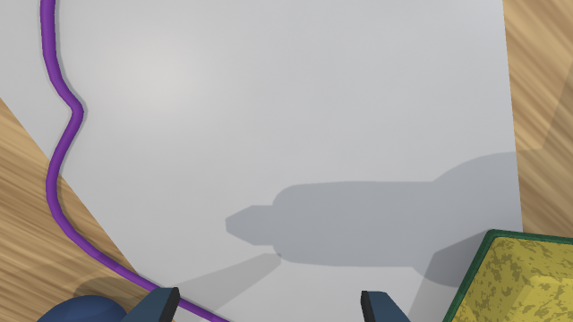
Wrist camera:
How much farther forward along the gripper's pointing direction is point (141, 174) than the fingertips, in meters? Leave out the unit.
0.049
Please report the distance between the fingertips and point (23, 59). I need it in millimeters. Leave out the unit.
156
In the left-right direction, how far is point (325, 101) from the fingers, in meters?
right by 0.025
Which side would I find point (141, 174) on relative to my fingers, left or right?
left
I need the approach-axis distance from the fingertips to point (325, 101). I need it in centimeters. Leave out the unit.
5.1
